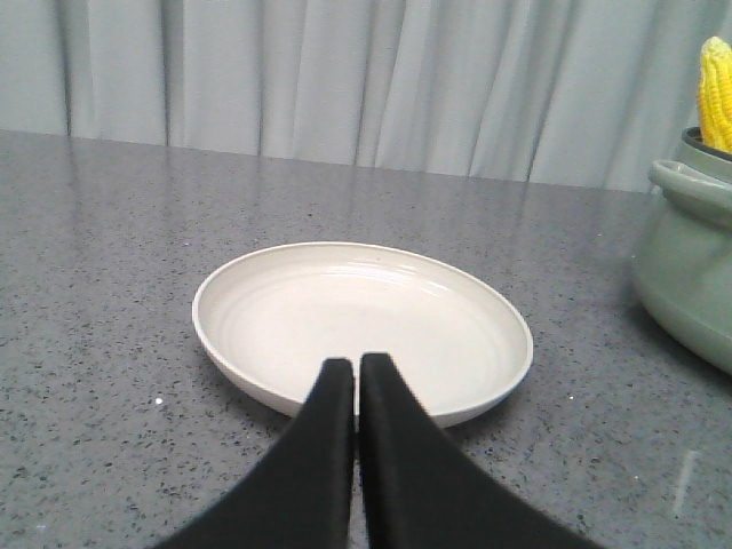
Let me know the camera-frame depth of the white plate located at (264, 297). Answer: Approximately 36.9 cm
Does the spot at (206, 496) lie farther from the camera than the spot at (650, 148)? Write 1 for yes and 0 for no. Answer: 0
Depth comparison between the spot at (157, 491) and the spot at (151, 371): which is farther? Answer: The spot at (151, 371)
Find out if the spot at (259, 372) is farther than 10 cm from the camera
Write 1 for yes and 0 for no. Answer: 1
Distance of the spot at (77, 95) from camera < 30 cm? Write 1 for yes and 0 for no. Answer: 0
